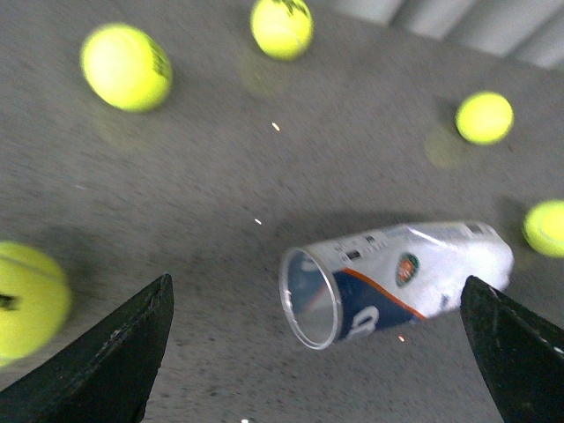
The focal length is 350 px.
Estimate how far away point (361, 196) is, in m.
0.384
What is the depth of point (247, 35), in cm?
43.6
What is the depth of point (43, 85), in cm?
30.8
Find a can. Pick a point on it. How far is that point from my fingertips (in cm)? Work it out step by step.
Where the fingertips would meet: at (312, 290), depth ≈ 10.2 cm
Can: at (349, 286), depth ≈ 23.7 cm
Ahead = object depth - fingertip depth = 23.7 - 10.2 = 13.5 cm
Right of the fingertips ≈ 3.7 cm
Down from the fingertips ≈ 2.6 cm
Distance = √(ahead² + right² + down²) = √(13.5² + 3.7² + 2.6²) = 14.2 cm
